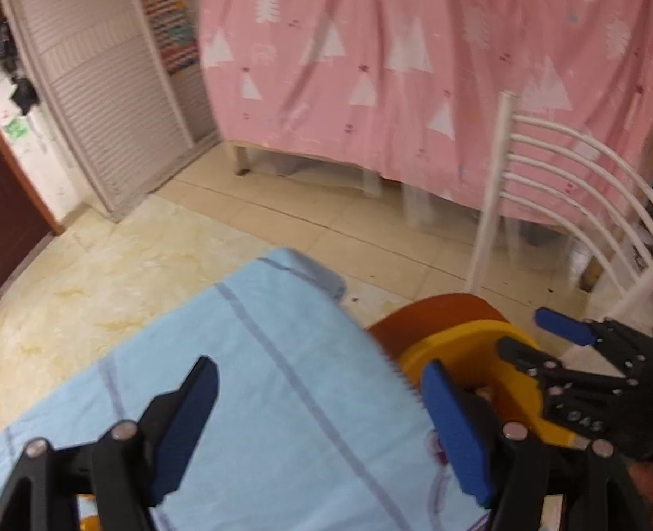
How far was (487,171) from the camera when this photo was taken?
1.09 metres

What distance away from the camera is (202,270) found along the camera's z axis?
1.47 m

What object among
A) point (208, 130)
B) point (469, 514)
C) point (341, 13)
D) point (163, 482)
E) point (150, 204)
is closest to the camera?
point (163, 482)

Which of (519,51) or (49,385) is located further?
(49,385)

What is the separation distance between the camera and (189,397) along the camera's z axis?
0.09 meters

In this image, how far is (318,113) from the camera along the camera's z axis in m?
1.36

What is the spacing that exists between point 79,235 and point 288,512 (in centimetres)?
243.7

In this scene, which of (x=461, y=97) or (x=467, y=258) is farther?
(x=467, y=258)

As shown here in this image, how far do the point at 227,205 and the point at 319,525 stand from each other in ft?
5.73

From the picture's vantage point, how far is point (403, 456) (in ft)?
0.71

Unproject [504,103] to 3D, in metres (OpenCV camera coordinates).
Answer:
(0.278, -0.256, 0.427)

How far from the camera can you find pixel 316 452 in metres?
0.23

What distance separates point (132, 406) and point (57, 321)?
1.71 m

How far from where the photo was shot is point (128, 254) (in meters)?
1.64

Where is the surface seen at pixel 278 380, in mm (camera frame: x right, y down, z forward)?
(-41, 99, 274)

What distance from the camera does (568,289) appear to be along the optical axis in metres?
1.13

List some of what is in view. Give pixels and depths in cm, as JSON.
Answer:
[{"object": "bin", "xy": [461, 347], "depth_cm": 41.7}, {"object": "light-blue tablecloth", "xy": [260, 374], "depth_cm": 28.0}]

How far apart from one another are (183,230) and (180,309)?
150.0 centimetres
